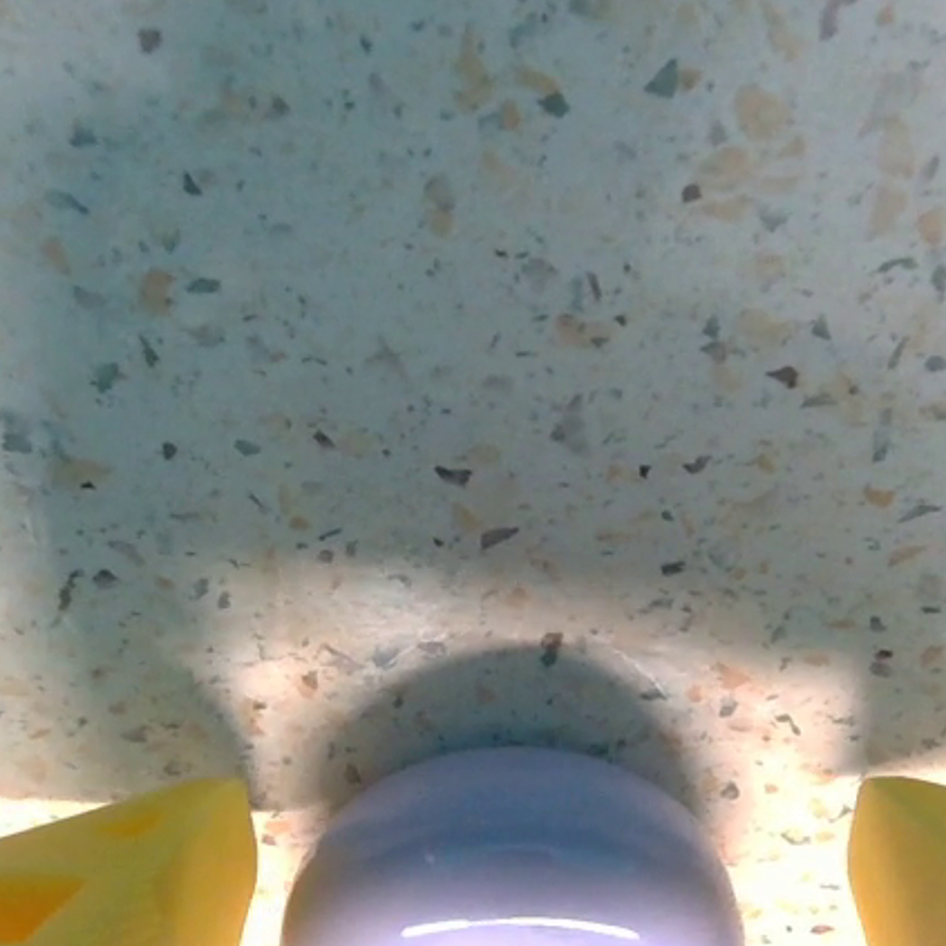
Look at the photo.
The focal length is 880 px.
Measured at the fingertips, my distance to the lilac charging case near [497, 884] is 12 mm.
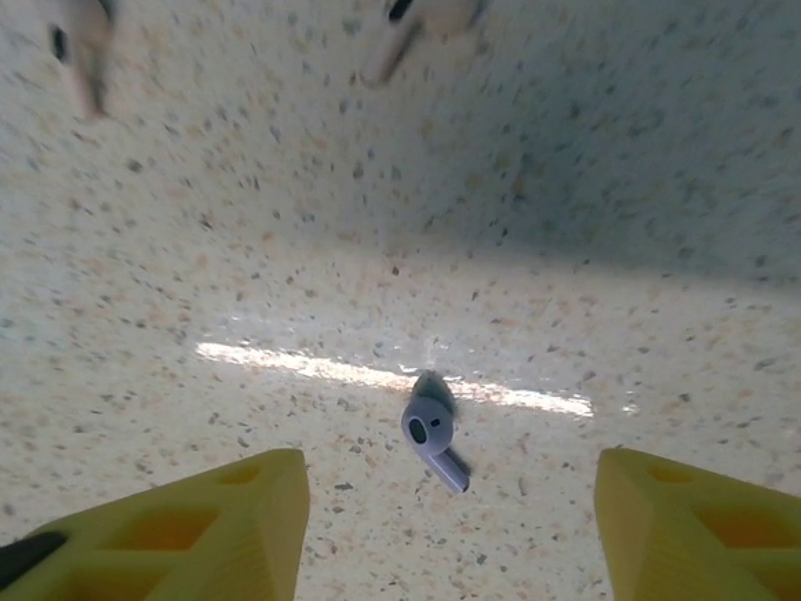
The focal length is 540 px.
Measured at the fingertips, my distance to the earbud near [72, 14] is 137 mm.
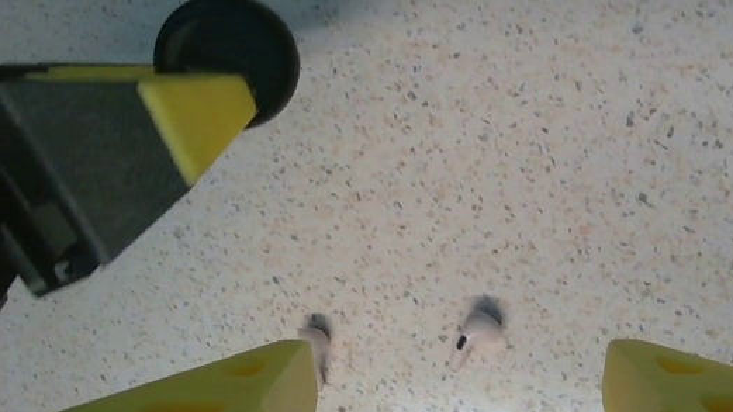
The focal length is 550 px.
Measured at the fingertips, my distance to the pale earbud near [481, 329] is 153 mm.
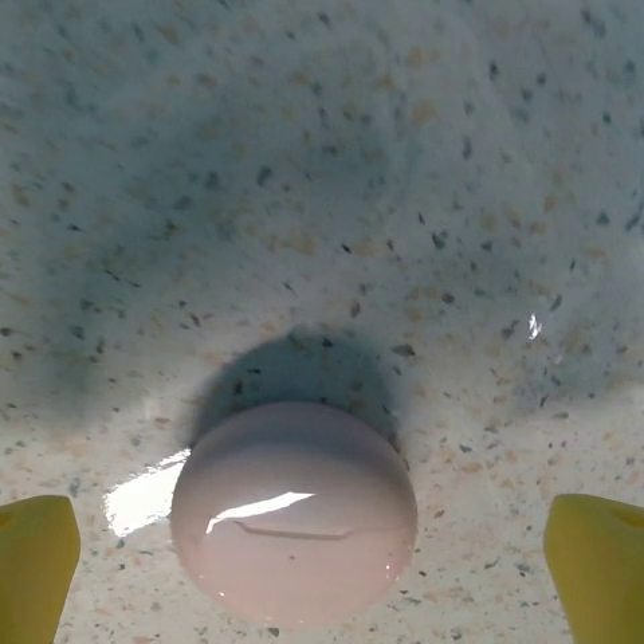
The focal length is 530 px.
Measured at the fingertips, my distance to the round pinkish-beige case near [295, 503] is 4 mm.
